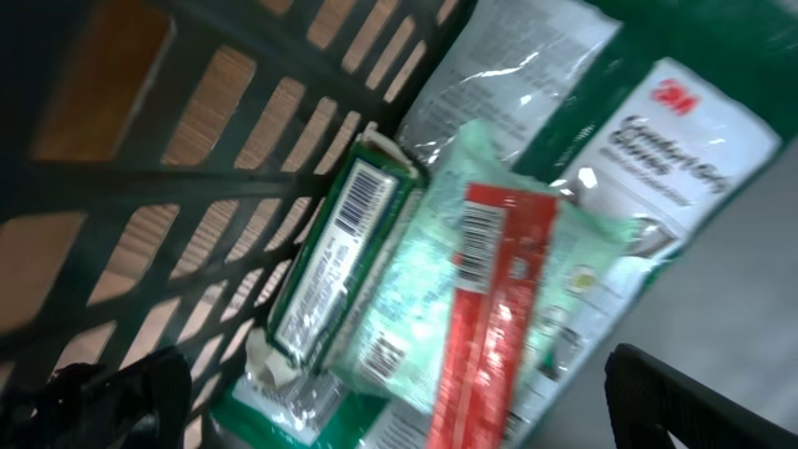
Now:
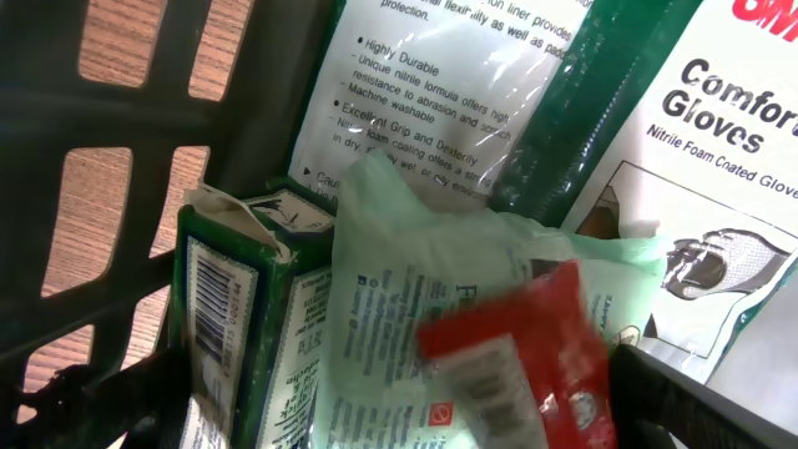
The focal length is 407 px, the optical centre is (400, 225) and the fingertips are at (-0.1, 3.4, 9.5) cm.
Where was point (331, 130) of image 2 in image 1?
[424, 117]
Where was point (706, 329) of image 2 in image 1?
[623, 278]
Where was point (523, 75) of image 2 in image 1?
[537, 107]
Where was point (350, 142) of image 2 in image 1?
[434, 126]
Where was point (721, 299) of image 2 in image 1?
[633, 260]
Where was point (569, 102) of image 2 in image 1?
[560, 127]
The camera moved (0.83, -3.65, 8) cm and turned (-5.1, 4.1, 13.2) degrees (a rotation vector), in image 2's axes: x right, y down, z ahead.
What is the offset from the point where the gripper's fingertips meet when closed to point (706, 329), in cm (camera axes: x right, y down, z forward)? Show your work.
Same point in image 1: (623, 278)
Lens distortion: small
Corrected for the turn = (623, 278) rotated by (5.1, -4.1, -13.2) degrees = (588, 194)
Shift in y = 194 − 329 = -135 px
Pixels from centre = 194 − 225 = -31 px
Depth = (focal length × move down − pixels from centre × move ahead) ÷ shift = (407 × (-3.65) − (-31) × 8) ÷ (-135) = (-1485.55 − (-248)) ÷ (-135) = -1237.55 ÷ (-135) = 9.2 cm
Right of the camera = (x − centre x) × depth ÷ focal length = (706 − 400) × 9.2 ÷ 407 = 6.9 cm
Down from the camera = (y − centre y) × depth ÷ focal length = (329 − 225) × 9.2 ÷ 407 = 2.4 cm
From the fingertips = (right, down, depth) − fingertips = (6.9, 2.4, 9.2) − (-0.1, 3.4, 9.5) = (7.0, -1.0, -0.3) cm
Between the fingers? no
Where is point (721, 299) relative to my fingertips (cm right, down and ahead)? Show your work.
Same point in image 1: (633, 260)
Lens distortion: small
Corrected for the turn = (633, 260) rotated by (5.1, -4.1, -13.2) degrees = (594, 174)
Shift in x = 594 − 721 = -127 px
Pixels from centre = 594 − 400 = 194 px
Depth = (focal length × move right − pixels from centre × move ahead) ÷ shift = (407 × 0.83 − 194 × 8) ÷ (-127) = (337.81 − 1552) ÷ (-127) = -1214.19 ÷ (-127) = 9.6 cm
Right of the camera = (x − centre x) × depth ÷ focal length = (721 − 400) × 9.6 ÷ 407 = 7.6 cm
Down from the camera = (y − centre y) × depth ÷ focal length = (299 − 225) × 9.6 ÷ 407 = 1.7 cm
From the fingertips = (right, down, depth) − fingertips = (7.6, 1.7, 9.6) − (-0.1, 3.4, 9.5) = (7.7, -1.7, 0.1) cm
Between the fingers? no
